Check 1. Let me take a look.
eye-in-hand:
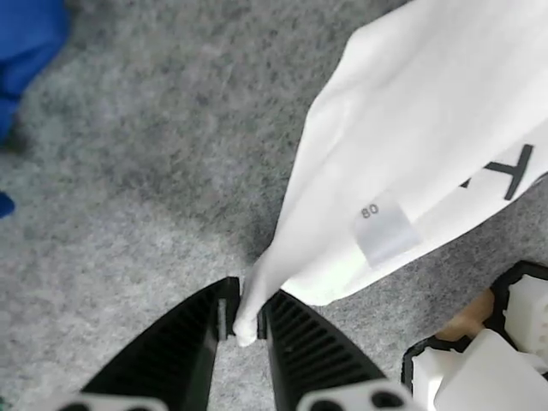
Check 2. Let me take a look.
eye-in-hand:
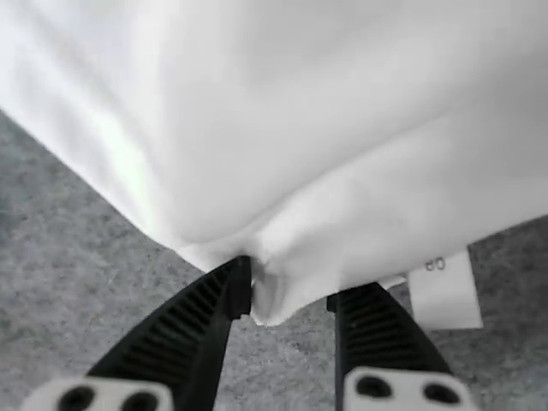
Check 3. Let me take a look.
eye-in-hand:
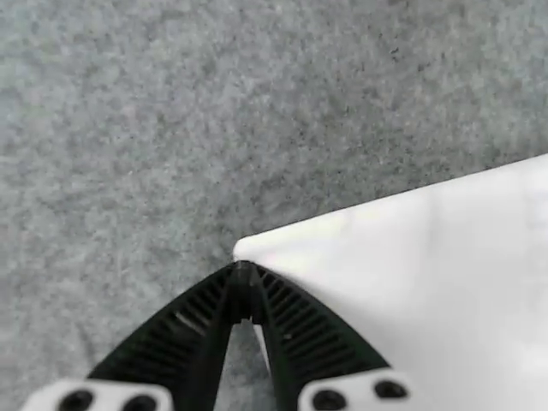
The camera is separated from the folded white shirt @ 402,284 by 12.4 centimeters.
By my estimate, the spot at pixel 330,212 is 12.7 centimeters from the camera.
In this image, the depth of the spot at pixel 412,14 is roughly 12.6 centimeters.
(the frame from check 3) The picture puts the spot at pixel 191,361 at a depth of 8.5 centimeters.
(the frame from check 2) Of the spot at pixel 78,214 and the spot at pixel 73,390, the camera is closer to the spot at pixel 73,390.
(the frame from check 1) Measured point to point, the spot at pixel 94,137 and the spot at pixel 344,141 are 7.5 centimeters apart.
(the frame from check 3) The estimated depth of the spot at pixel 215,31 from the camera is 12.2 centimeters.
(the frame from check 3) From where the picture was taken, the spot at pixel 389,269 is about 12.3 centimeters away.
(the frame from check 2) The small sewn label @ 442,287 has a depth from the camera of 11.8 centimeters.
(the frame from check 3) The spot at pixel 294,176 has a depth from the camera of 12.6 centimeters.
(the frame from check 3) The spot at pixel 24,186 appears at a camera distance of 11.9 centimeters.
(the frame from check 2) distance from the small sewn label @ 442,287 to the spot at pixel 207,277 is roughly 7.0 centimeters
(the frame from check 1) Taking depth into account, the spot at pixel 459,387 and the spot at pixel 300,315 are 9.6 centimeters apart.
